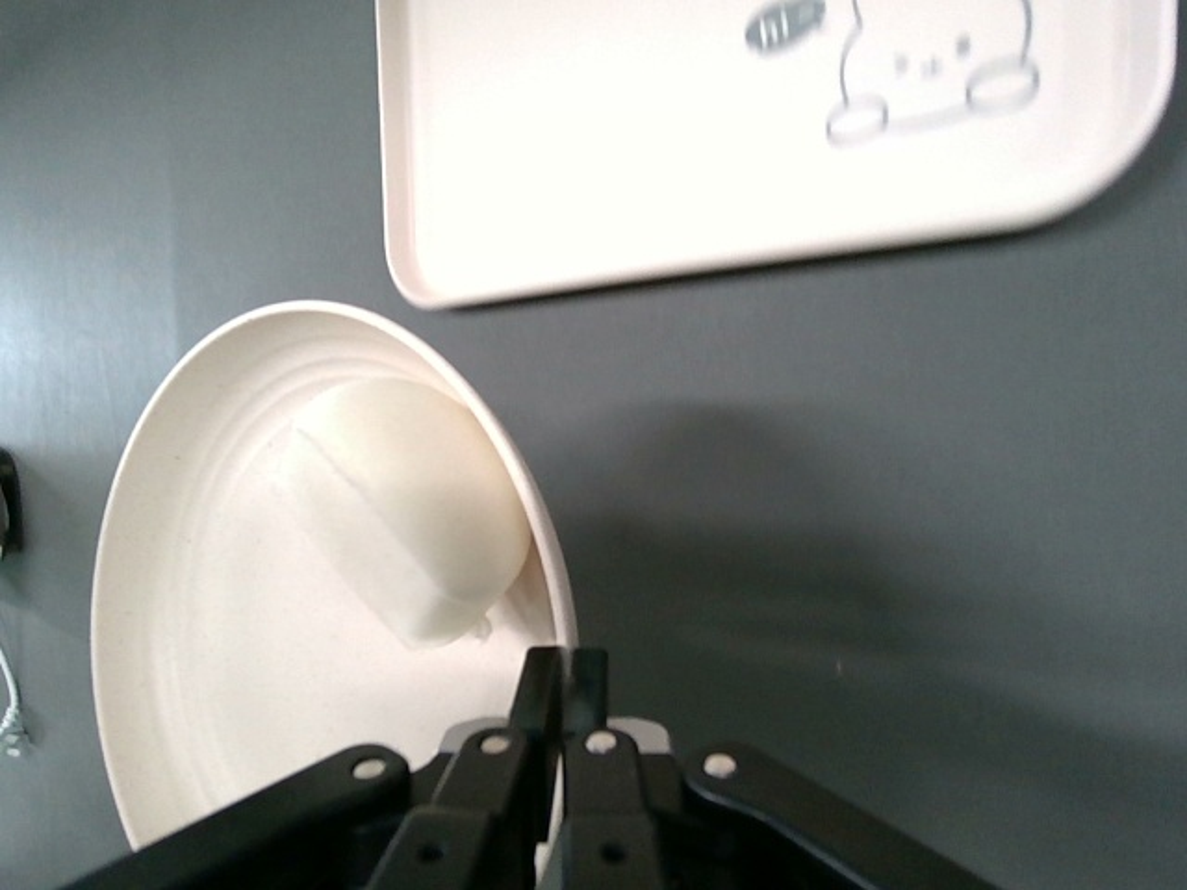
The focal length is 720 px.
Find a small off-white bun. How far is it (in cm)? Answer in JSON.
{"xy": [394, 477], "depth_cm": 15.5}
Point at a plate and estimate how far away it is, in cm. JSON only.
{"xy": [575, 143], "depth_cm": 28.9}
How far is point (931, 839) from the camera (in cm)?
22.9
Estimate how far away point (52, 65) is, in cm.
61.2
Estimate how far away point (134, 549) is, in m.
0.233
